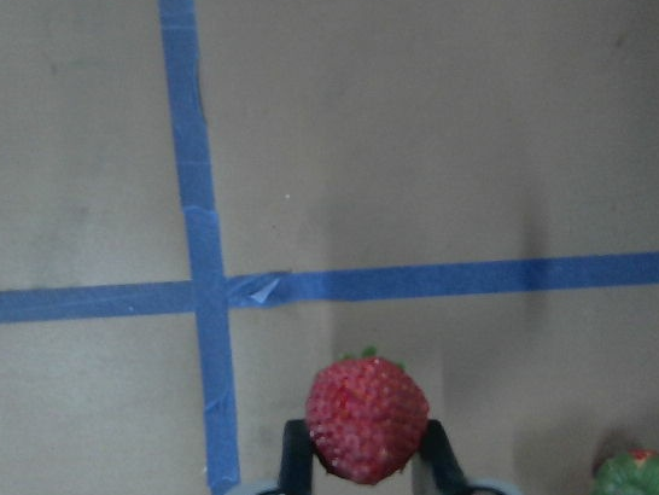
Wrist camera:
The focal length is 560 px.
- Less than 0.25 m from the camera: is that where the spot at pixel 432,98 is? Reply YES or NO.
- YES
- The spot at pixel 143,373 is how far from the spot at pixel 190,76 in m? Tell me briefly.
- Roughly 0.091 m in a straight line.
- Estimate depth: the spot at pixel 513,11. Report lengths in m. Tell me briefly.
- Approximately 0.159 m.
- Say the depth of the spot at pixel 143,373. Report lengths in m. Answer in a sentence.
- Its depth is about 0.173 m.
